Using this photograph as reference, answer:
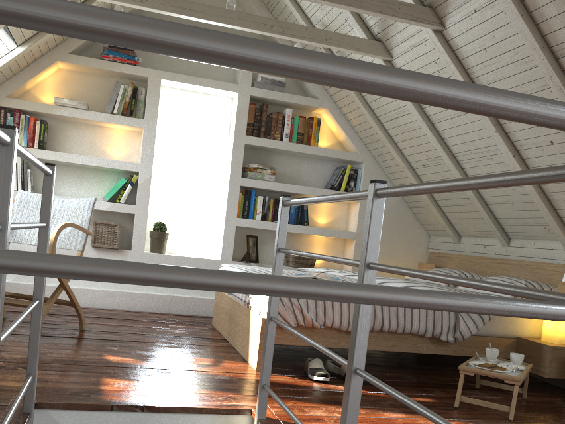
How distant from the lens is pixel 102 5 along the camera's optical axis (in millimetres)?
4242

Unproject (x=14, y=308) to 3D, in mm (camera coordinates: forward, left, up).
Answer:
(3853, 1816, -649)

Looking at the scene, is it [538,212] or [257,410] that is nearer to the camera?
[257,410]

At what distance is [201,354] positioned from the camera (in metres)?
3.07

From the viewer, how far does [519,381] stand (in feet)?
8.17

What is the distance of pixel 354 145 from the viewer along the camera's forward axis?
4965 millimetres

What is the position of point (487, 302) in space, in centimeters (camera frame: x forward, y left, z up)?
(49, -17, -8)

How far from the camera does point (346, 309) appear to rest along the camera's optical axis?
292 cm

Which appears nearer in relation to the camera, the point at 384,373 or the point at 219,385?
the point at 219,385

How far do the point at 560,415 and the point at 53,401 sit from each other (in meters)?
2.21

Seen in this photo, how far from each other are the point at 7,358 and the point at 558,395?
2768mm

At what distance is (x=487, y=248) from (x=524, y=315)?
13.3 feet

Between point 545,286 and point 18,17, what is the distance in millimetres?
3535

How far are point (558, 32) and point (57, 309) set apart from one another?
343 cm

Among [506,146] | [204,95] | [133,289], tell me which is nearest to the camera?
[506,146]

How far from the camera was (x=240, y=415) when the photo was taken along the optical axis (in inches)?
85.2

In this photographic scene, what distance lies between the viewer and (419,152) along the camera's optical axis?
14.2ft

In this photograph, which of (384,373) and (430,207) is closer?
(384,373)

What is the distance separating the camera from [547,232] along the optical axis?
3.70 m

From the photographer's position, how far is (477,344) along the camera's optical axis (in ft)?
10.5

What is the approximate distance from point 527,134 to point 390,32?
3.38ft

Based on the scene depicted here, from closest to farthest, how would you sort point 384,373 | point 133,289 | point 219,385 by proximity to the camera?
point 219,385, point 384,373, point 133,289

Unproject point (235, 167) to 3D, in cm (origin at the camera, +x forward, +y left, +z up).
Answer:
(468, 37, 35)
